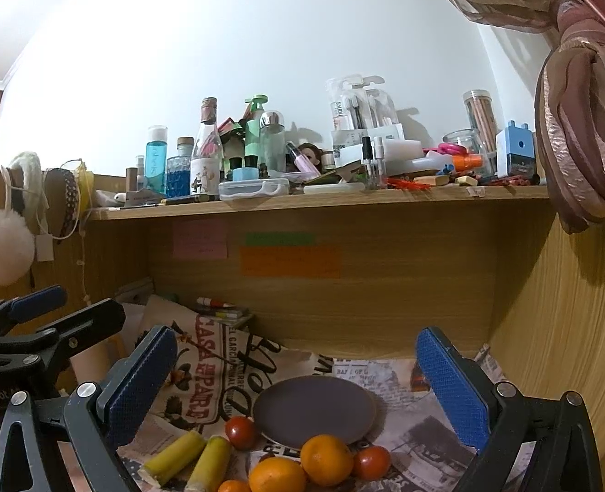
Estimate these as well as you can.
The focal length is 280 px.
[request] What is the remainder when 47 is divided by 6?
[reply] The remainder is 5.
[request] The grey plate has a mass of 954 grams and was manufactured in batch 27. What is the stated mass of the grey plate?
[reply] The stated mass of the grey plate is 954 grams.
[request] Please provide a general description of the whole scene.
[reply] A wooden shelf holding many bottles and small items stands against a pale wall. Beneath it, a grey plate and several pieces of red, orange and yellow produce rest on a surface covered with printed, newspaper-style material. Parts of robotic grippers with blue pads are visible at the sides.
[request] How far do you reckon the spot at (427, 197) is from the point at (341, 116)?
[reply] About 0.258 meters.
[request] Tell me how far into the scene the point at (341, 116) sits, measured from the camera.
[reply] About 0.460 meters.
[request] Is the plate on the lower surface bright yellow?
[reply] No, the plate is dark grey.
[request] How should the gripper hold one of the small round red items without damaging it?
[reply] Gently, with light, even pressure.
